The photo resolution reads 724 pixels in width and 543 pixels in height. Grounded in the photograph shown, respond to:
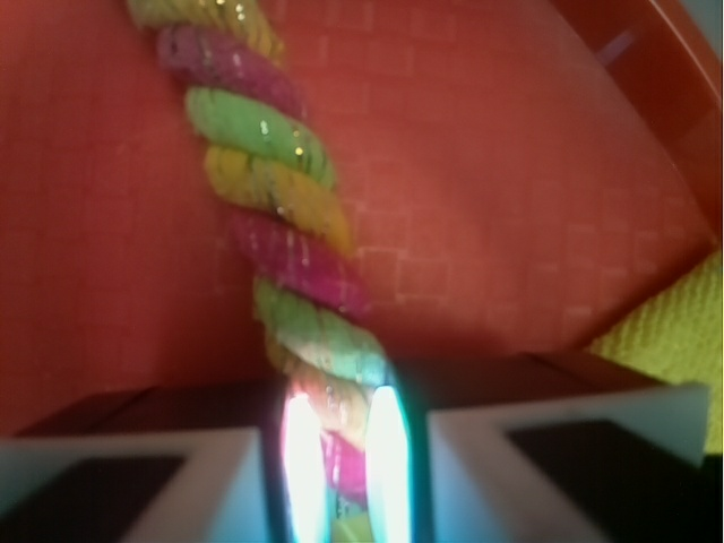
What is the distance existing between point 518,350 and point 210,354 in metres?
0.06

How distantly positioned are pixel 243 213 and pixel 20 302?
0.04 metres

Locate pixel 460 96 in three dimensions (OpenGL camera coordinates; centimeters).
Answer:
(2.2, 3.5, -7.0)

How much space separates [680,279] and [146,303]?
104 mm

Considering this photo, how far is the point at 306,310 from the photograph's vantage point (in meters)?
0.07

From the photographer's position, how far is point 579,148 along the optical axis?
2.86 inches

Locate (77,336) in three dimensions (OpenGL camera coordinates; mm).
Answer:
(-47, -11, -64)

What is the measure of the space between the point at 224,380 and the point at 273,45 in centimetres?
6.0

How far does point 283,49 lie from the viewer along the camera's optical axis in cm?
6.6

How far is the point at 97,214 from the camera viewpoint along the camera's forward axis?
6.4cm

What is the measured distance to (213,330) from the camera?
66 mm

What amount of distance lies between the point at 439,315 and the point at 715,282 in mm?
55

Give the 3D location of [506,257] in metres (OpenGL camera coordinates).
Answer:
(0.031, 0.004, -0.071)

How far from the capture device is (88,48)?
2.48 inches

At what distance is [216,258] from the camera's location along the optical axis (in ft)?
0.21

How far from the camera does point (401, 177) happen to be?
6.9 centimetres

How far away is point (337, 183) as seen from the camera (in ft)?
0.22

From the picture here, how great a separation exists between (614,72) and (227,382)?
99 mm
